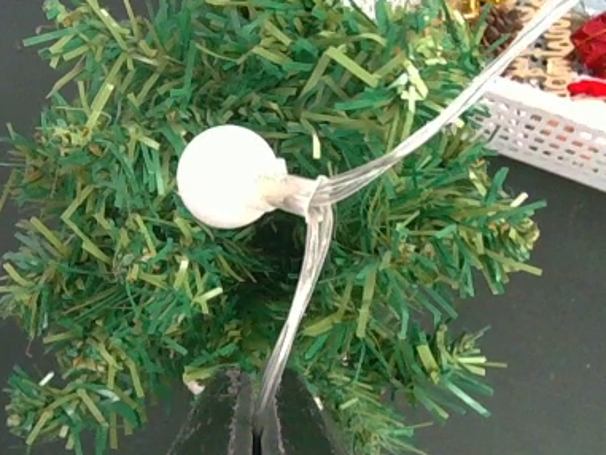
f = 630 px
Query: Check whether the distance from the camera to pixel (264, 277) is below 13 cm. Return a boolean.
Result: false
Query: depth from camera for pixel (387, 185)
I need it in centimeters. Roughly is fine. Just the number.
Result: 16
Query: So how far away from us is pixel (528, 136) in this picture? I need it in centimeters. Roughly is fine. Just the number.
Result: 45
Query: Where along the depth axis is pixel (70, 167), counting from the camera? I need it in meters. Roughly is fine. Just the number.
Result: 0.16
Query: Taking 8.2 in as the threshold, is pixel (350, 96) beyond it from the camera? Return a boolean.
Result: false
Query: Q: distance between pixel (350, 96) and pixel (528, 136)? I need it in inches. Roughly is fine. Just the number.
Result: 13
